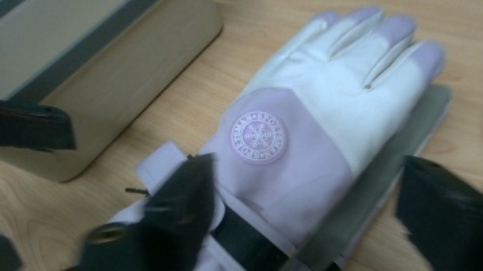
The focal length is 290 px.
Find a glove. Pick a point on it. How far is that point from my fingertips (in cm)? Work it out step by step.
Where the fingertips would meet: at (300, 178), depth ~ 11.2 cm
Glove: at (320, 108), depth ~ 15.4 cm
Ahead = object depth - fingertip depth = 15.4 - 11.2 = 4.2 cm
Right of the fingertips ~ 1.4 cm
Down from the fingertips ~ -3.4 cm
Total distance = sqrt(ahead**2 + right**2 + down**2) = sqrt(4.2**2 + 1.4**2 + (-3.4)**2) = 5.6 cm
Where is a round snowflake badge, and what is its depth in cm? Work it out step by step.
Location: (257, 134)
Edge pixels: (231, 136), (285, 136)
Apparent size = 285 - 231 = 54 px
Actual size ~ 2.8 cm
Depth = focal length * actual size / apparent size = 290 * 2.8 / 54 = 15.0 cm
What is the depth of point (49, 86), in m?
0.217
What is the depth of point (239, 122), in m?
0.154
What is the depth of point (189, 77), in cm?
30.9
